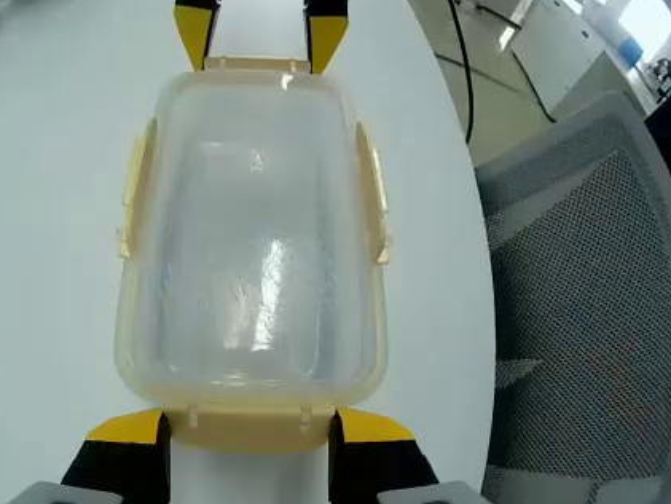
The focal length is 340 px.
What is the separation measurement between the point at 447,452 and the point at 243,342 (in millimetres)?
165

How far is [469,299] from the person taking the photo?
9.61 inches

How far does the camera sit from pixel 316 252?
17.9cm

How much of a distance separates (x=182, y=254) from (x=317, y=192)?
83 mm

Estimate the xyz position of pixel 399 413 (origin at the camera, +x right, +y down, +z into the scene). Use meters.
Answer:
(0.045, 0.103, 0.199)

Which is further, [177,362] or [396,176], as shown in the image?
[396,176]

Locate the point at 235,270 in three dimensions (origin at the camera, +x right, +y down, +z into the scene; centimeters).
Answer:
(-5.1, 0.9, 16.5)

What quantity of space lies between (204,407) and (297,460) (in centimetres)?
10.0

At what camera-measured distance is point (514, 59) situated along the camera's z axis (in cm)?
218.9

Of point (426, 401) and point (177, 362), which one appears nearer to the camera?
point (177, 362)

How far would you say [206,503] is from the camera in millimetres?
146

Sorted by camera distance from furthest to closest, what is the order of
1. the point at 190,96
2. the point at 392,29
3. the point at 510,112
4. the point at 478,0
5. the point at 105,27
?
the point at 478,0 > the point at 510,112 > the point at 392,29 > the point at 105,27 > the point at 190,96

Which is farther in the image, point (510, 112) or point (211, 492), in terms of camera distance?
point (510, 112)

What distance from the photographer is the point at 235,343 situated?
0.153 metres

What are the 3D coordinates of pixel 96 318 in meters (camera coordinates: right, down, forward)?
(-0.143, 0.041, 0.165)

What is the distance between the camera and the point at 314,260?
0.582ft

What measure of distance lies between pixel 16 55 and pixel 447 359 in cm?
54.5

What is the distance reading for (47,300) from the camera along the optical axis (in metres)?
0.157

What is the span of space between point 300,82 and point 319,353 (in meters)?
0.152

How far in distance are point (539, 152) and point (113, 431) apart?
13.21 inches

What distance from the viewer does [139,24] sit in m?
0.263

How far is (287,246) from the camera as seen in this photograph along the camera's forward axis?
177mm

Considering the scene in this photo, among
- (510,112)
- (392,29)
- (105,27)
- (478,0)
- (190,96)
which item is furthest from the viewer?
(478,0)
